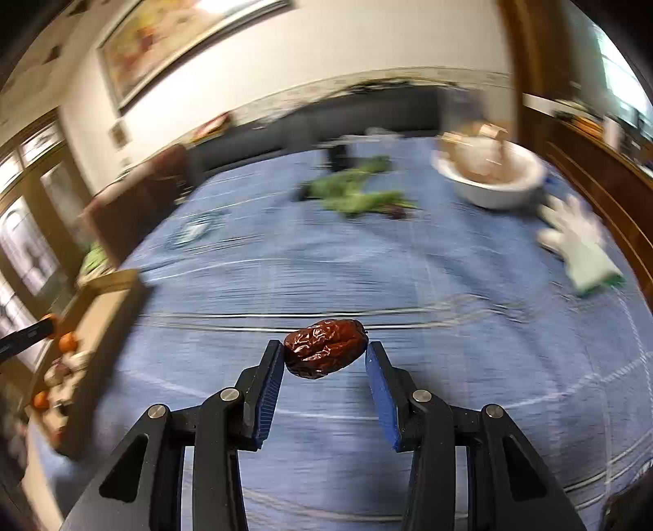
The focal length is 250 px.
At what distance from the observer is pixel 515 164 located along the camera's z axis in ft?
0.714

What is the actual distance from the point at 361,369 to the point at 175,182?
1883 mm

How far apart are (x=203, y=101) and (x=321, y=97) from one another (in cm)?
90.5

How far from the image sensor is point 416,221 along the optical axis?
10.96 inches

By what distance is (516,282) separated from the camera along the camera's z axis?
6.99 inches

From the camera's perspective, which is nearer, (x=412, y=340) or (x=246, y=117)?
(x=412, y=340)

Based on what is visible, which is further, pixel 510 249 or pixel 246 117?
pixel 246 117

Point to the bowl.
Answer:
(490, 180)

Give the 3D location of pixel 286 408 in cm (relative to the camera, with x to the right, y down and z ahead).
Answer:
(-2.6, 9.0, 16.1)

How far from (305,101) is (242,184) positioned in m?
1.009

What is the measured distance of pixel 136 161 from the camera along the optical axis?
1796mm

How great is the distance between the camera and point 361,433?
0.136 m

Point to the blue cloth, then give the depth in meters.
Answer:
(449, 311), 0.178 meters

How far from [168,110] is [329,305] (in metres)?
2.201

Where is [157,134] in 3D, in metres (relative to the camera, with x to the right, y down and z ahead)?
(-1.437, -1.286, 1.552)

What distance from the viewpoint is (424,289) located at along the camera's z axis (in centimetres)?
20.0

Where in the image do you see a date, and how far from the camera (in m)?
[325, 347], 0.118 m

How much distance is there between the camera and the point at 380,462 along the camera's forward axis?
0.390 feet

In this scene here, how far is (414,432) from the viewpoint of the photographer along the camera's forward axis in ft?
0.205

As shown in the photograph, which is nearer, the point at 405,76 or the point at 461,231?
the point at 461,231
